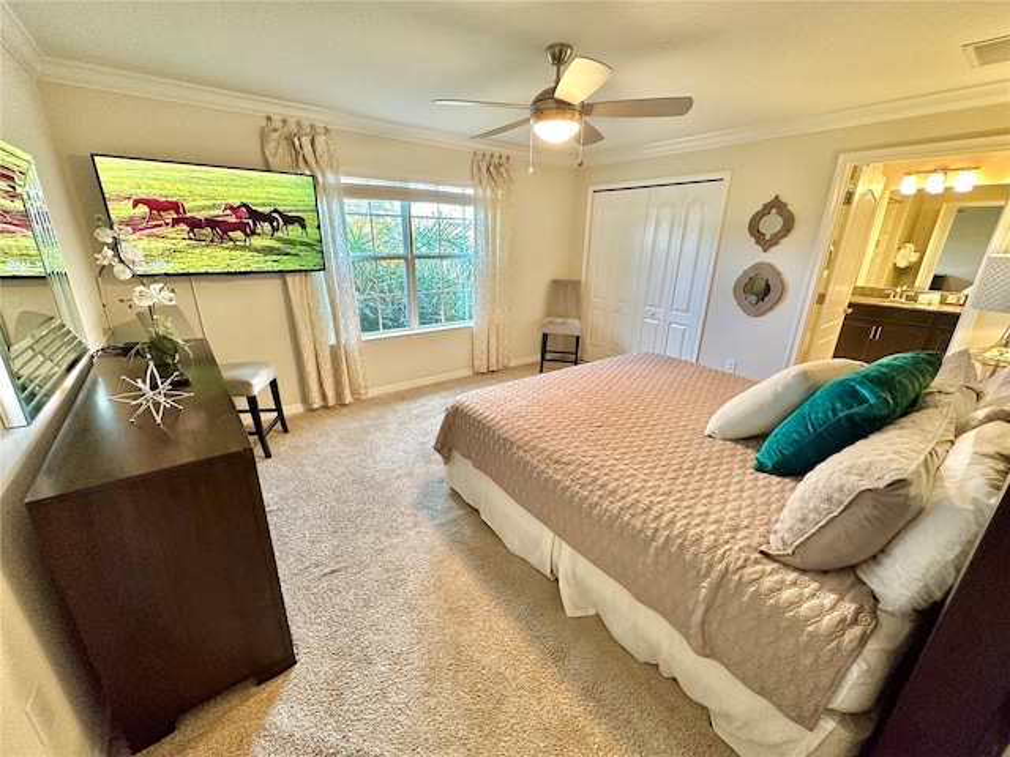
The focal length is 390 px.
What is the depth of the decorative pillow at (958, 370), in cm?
162.6
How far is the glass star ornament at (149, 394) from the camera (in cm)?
132.9
